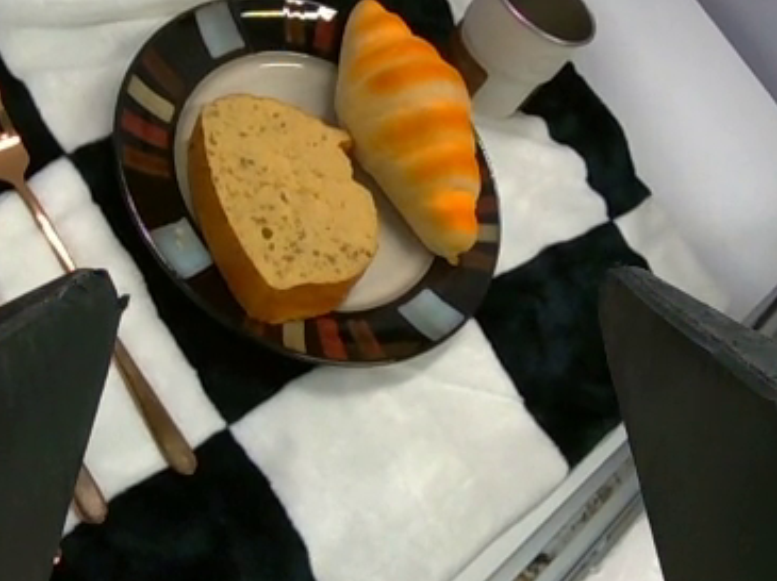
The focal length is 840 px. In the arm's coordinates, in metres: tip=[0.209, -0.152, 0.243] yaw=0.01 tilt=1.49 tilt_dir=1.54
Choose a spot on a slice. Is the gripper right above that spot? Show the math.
Slice: pixel (286, 205)
Spot straight below the gripper: (86, 533)
Offset right in the picture: about 0.060 m
Offset up in the picture: about 0.152 m
Picture right, in the arm's axes = (cos(yaw), sin(yaw)) = (cos(0.01), sin(0.01)) = (1.000, 0.010)
Picture up, in the arm's axes = (-sin(yaw), cos(yaw)) = (-0.010, 1.000)
Move = offset right * picture right + offset up * picture up = 0.060 * (1.000, 0.010) + 0.152 * (-0.010, 1.000) = (0.058, 0.153) m
Target = tip + move = (0.209, -0.152) + (0.058, 0.153) = (0.267, 0.001) m
Length of the move = sqrt(0.058^2 + 0.153^2) = 0.164 m
Lined up (within 0.02 m)? 0.164 >= 0.02, so no
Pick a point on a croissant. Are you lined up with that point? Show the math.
Croissant: pixel (407, 120)
Spot straight below the gripper: (86, 533)
Offset right in the picture: about 0.115 m
Offset up in the picture: about 0.211 m
Picture right, in the arm's axes = (cos(yaw), sin(yaw)) = (cos(0.01), sin(0.01)) = (1.000, 0.010)
Picture up, in the arm's axes = (-sin(yaw), cos(yaw)) = (-0.010, 1.000)
Move = offset right * picture right + offset up * picture up = 0.115 * (1.000, 0.010) + 0.211 * (-0.010, 1.000) = (0.113, 0.212) m
Target = tip + move = (0.209, -0.152) + (0.113, 0.212) = (0.322, 0.060) m
Length of the move = sqrt(0.113^2 + 0.212^2) = 0.240 m
Lined up (within 0.02 m)? 0.240 >= 0.02, so no
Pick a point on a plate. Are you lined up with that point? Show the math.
Plate: pixel (147, 130)
Spot straight below the gripper: (86, 533)
Offset right in the picture: about -0.009 m (measured parallel to the ground, though from here the point appears right of the landing spot)
Offset up in the picture: about 0.183 m
Picture right, in the arm's axes = (cos(yaw), sin(yaw)) = (cos(0.01), sin(0.01)) = (1.000, 0.010)
Picture up, in the arm's axes = (-sin(yaw), cos(yaw)) = (-0.010, 1.000)
Move = offset right * picture right + offset up * picture up = -0.009 * (1.000, 0.010) + 0.183 * (-0.010, 1.000) = (-0.011, 0.183) m
Target = tip + move = (0.209, -0.152) + (-0.011, 0.183) = (0.198, 0.031) m
Length of the move = sqrt((-0.011)^2 + 0.183^2) = 0.183 m
Lined up (within 0.02 m)? 0.183 >= 0.02, so no
